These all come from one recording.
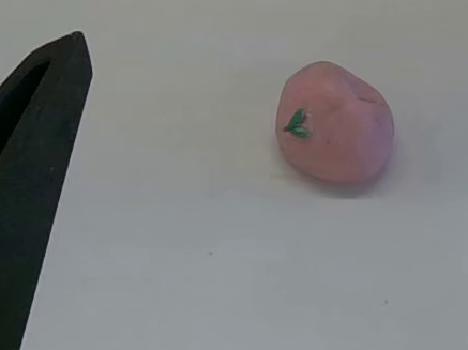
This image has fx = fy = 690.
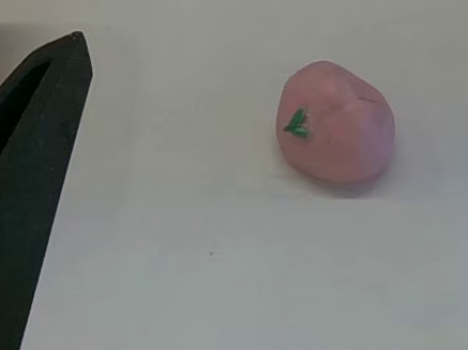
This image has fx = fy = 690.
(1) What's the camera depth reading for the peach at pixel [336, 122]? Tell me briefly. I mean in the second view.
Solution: The distance between the lens and the peach at pixel [336, 122] is 307 millimeters.
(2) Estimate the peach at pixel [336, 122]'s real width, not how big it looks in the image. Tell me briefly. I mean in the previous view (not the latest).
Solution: The width of the peach at pixel [336, 122] is 57 millimeters.
